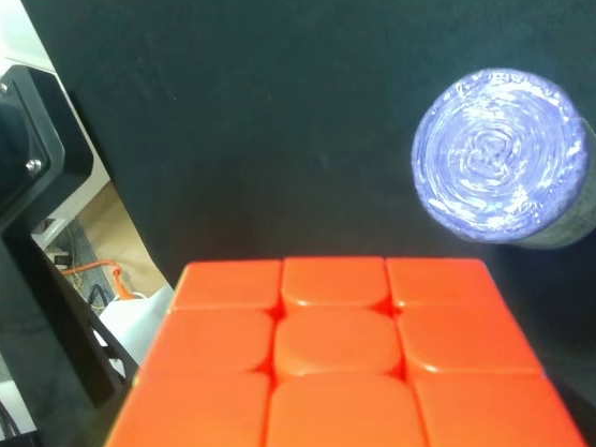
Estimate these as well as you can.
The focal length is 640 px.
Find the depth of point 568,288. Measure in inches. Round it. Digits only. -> 13
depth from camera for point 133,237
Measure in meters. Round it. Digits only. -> 1.48
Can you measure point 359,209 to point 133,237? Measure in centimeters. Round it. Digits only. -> 117
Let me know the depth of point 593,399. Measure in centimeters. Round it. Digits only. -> 32
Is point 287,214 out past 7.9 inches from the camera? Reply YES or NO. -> YES
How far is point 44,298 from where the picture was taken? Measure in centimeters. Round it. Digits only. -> 49
